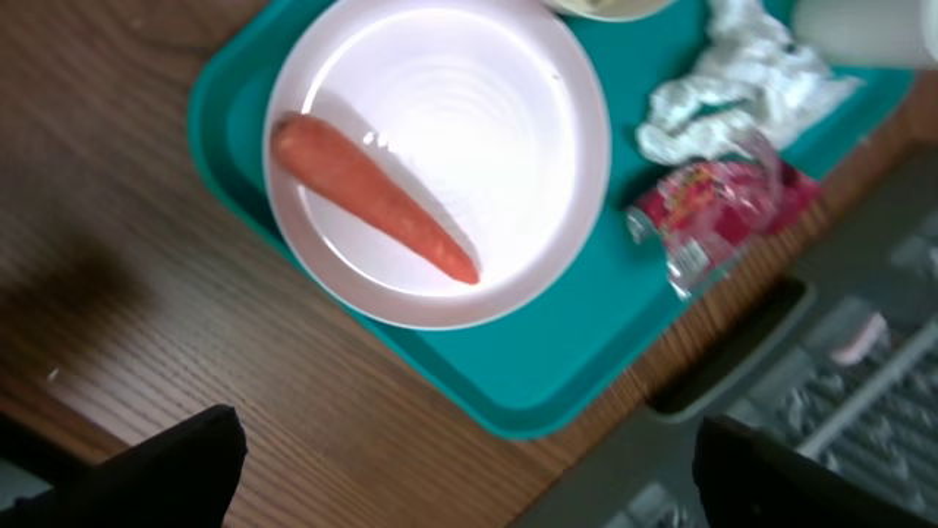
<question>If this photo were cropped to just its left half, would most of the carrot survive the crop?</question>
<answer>Yes.</answer>
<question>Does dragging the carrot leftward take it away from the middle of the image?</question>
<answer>Yes.</answer>
